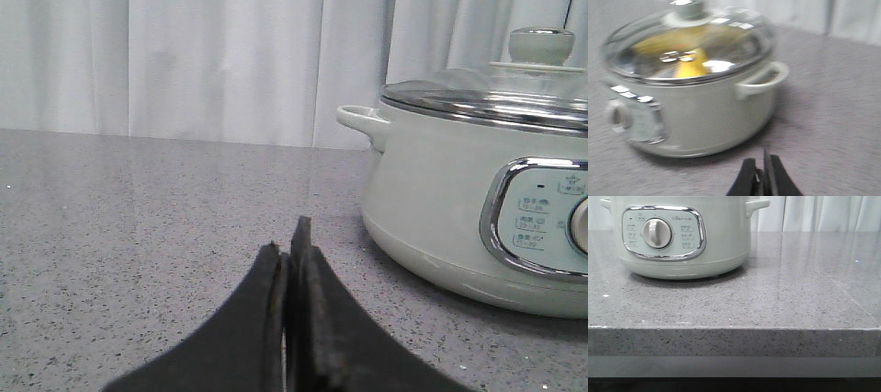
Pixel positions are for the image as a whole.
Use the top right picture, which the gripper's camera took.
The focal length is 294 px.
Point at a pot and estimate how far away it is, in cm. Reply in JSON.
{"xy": [692, 100], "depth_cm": 34.4}
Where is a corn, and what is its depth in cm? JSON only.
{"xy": [690, 65], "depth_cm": 35.1}
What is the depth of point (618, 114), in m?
0.371
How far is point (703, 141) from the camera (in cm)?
38.0
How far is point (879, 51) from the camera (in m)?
0.685
